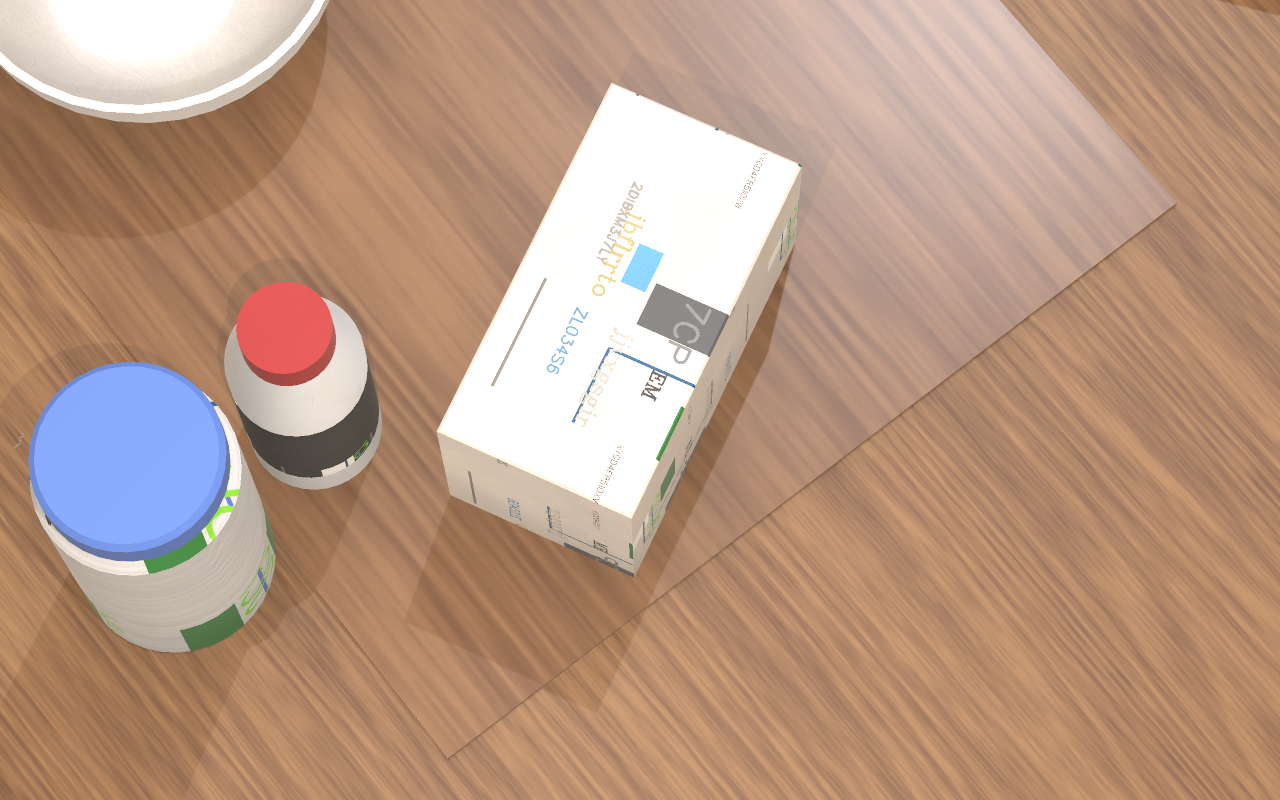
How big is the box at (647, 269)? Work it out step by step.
Physical size ≈ 14.7 cm
Edge pixels: (524, 527), (715, 128)
Size in the image = √((715 − 524)² + (527 − 128)²) = 442 px
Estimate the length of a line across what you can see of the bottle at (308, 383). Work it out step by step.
Physical size ≈ 4.4 cm
Edge pixels: (237, 407), (368, 363)
Size in the image = √((368 − 237)² + (407 − 363)²) = 138 px
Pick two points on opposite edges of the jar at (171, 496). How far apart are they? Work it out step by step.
Physical size ≈ 6.3 cm
Edge pixels: (59, 553), (245, 460)
Size in the image = √((245 − 59)² + (553 − 460)²) = 208 px
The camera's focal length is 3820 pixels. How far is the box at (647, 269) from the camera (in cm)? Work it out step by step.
Depth = focal length × physical size ÷ size in the image = 3820 × 14.7 ÷ 442 = 127.0 cm
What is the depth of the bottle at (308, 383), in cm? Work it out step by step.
Depth = focal length × physical size ÷ size in the image = 3820 × 4.4 ÷ 138 = 121.8 cm
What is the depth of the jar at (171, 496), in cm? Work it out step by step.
Depth = focal length × physical size ÷ size in the image = 3820 × 6.3 ÷ 208 = 115.7 cm
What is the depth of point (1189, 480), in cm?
128.0
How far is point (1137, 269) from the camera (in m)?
1.30
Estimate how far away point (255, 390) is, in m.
1.20
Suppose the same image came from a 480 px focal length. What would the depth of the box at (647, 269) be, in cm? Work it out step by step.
Depth = focal length × physical size ÷ size in the image = 480 × 14.7 ÷ 442 = 16.0 cm
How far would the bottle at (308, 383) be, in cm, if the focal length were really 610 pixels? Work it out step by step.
Depth = focal length × physical size ÷ size in the image = 610 × 4.4 ÷ 138 = 19.4 cm
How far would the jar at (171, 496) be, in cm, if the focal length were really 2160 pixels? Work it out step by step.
Depth = focal length × physical size ÷ size in the image = 2160 × 6.3 ÷ 208 = 65.4 cm
